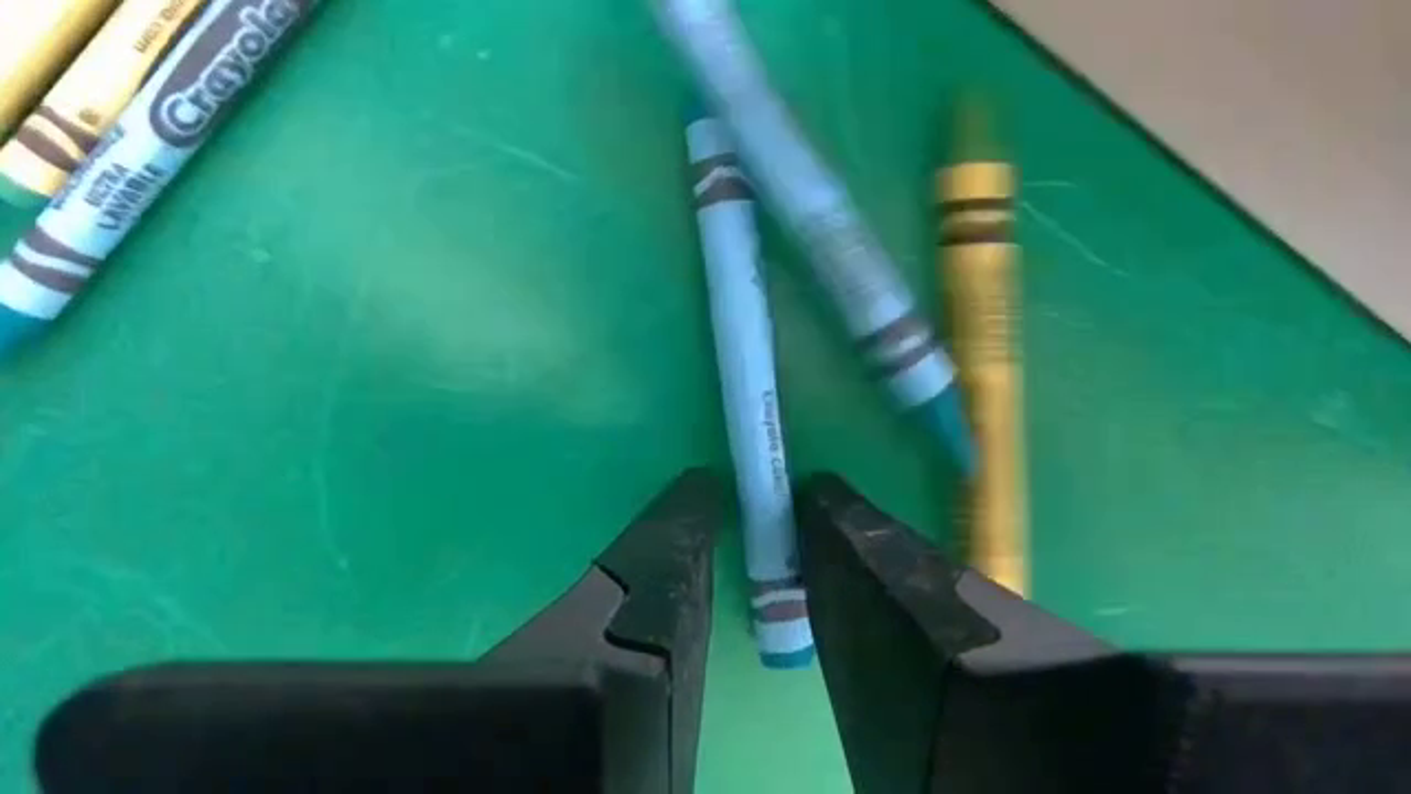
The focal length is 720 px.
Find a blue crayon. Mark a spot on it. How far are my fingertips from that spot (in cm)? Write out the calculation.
Where the fingertips would meet: pixel (770, 512), depth: about 10.9 cm
Blue crayon: pixel (741, 323), depth: about 10.2 cm
Ahead = object depth - fingertip depth = 10.2 - 10.9 = -0.7 cm
Right of the fingertips: about -0.5 cm
Down from the fingertips: about -2.8 cm
Straight-line distance = sqrt(ahead^2 + right^2 + down^2) = sqrt((-0.7)^2 + (-0.5)^2 + (-2.8)^2) = 2.9 cm
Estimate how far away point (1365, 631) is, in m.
0.113
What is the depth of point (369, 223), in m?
0.105
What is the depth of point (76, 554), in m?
0.106
